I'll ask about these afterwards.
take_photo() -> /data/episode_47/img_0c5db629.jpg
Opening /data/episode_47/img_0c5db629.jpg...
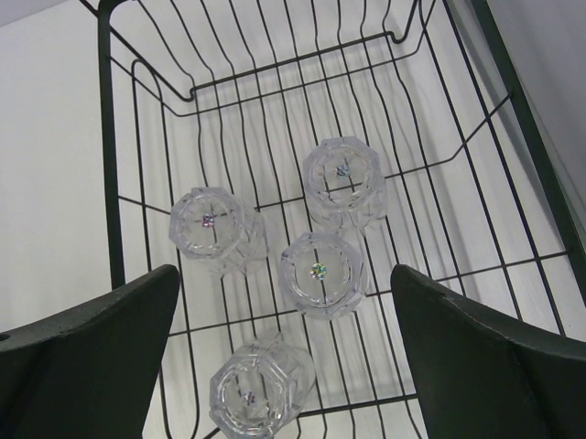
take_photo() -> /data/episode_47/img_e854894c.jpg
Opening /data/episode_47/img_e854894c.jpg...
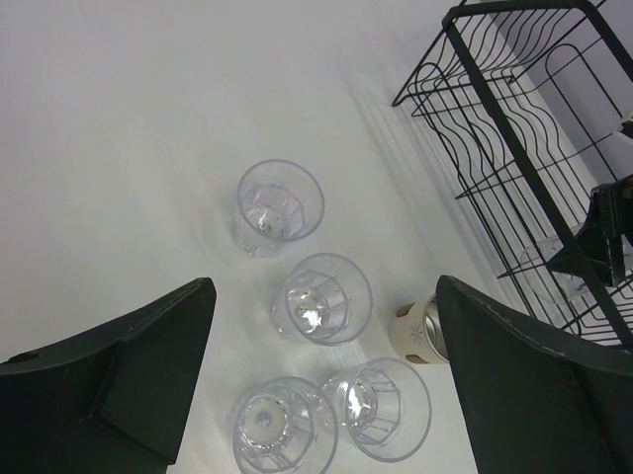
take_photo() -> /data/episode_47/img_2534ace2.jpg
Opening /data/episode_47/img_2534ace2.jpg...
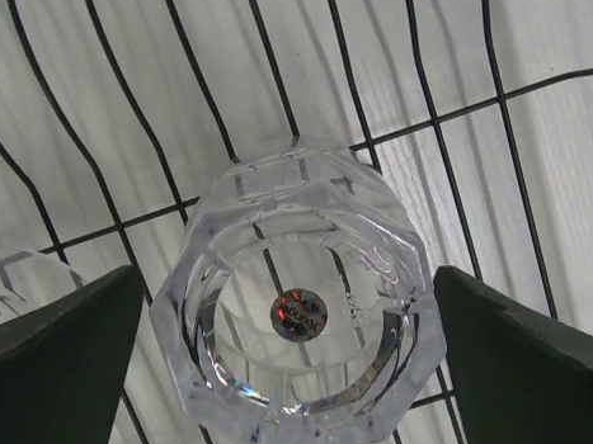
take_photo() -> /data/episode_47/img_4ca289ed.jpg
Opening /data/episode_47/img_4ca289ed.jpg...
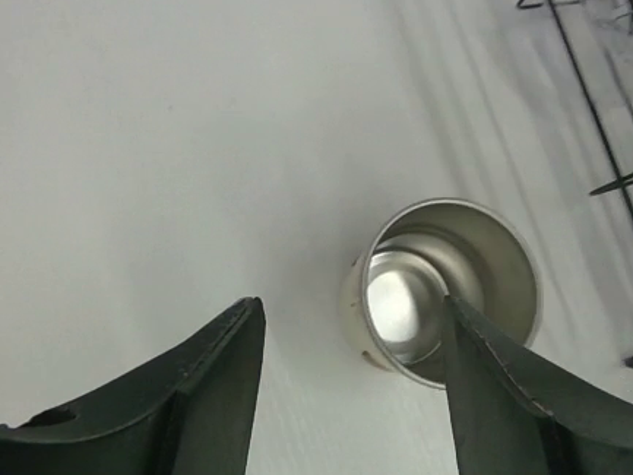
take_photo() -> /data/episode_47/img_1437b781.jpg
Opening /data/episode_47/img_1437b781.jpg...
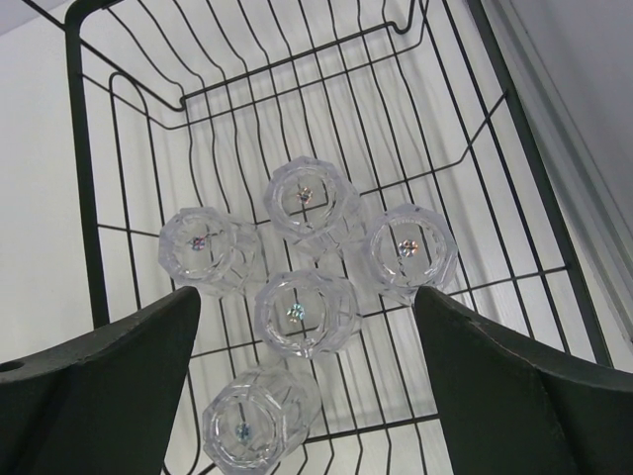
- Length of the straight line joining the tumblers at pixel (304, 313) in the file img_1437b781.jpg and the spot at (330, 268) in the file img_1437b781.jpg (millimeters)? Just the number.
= 110
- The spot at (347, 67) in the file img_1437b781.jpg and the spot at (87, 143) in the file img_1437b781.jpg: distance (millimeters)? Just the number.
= 269
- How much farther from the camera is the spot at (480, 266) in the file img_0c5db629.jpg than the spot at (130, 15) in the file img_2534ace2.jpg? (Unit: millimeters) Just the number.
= 166
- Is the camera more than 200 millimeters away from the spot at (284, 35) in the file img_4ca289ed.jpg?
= yes
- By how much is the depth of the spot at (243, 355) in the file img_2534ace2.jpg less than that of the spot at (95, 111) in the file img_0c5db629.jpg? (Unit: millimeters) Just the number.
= 361
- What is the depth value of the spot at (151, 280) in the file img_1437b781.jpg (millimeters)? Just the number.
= 436
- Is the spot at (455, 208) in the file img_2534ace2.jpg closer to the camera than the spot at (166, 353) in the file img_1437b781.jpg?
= no
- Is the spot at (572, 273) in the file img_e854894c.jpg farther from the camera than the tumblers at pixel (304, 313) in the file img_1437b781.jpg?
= yes
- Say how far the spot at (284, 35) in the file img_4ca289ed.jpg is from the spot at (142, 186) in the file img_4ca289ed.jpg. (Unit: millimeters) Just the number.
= 117
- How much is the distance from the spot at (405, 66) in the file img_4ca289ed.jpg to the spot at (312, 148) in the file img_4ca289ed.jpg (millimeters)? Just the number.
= 78
